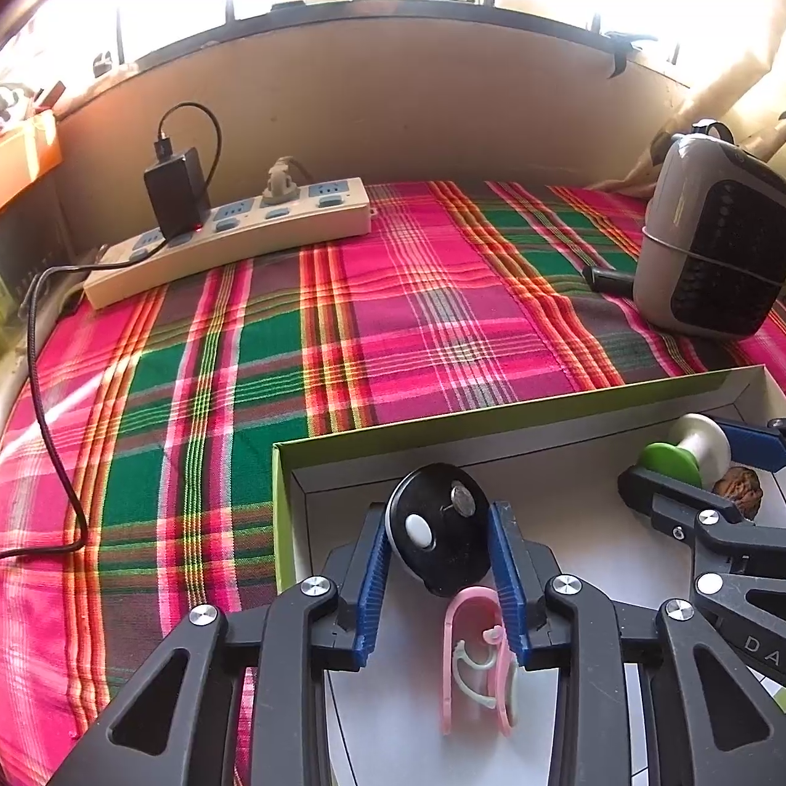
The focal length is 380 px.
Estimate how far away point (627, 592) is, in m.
0.120
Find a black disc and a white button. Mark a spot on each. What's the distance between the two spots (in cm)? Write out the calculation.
Black disc: pixel (446, 552), depth ≈ 10.7 cm
White button: pixel (419, 532), depth ≈ 10.6 cm
Gap across the image ≈ 1.0 cm
Depth gap = 10.7 − 10.6 = 0.1 cm
Total distance = √(gap across the image² + depth gap²) = √(1.0² + 0.1²) = 1.0 cm
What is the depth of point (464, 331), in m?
0.198
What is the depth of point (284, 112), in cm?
27.9
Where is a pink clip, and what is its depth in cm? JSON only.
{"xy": [474, 610], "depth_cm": 10.3}
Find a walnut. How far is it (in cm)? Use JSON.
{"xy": [740, 482], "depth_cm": 12.3}
